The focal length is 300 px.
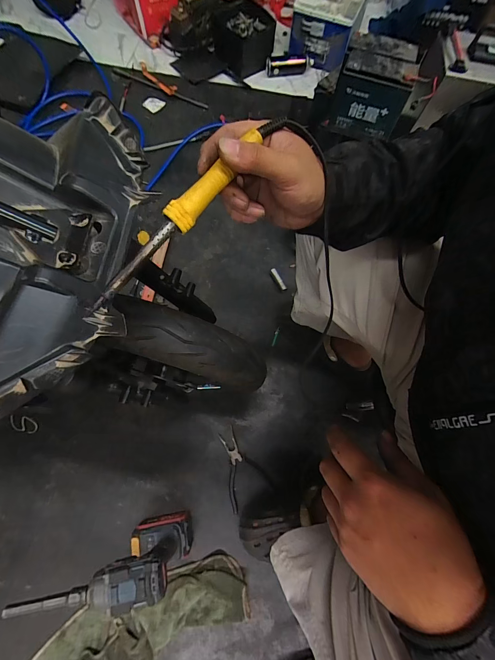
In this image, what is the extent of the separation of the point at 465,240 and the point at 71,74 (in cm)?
155.9

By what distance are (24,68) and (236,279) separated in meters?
1.25

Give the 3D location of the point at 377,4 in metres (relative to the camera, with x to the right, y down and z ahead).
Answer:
(0.624, -1.559, 1.424)

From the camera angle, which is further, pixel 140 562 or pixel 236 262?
pixel 236 262

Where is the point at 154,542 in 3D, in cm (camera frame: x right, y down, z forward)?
(-18.7, 42.7, 59.8)

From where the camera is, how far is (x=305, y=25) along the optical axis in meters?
1.14

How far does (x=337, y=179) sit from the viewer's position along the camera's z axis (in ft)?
0.98

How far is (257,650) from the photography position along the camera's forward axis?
25.11 inches

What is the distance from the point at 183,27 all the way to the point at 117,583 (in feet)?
5.51

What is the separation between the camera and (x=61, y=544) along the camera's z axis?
682mm

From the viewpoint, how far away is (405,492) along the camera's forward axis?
23.6 centimetres

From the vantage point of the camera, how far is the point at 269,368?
836mm

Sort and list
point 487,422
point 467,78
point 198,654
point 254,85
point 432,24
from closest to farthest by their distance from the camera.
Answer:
point 487,422, point 198,654, point 467,78, point 432,24, point 254,85

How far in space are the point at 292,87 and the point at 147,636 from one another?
1752 mm

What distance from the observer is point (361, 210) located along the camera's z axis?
32.8 cm

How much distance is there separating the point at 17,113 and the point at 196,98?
0.62 m

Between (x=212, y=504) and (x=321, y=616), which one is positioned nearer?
(x=321, y=616)

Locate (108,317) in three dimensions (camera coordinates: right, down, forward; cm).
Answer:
(-12.1, -1.1, 25.9)

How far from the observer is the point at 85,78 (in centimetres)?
114.6

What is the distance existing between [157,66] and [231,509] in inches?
60.93

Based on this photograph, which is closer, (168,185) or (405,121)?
(405,121)

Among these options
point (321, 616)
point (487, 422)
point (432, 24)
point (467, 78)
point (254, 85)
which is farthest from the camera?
point (254, 85)

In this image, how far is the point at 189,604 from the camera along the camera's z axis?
2.096ft
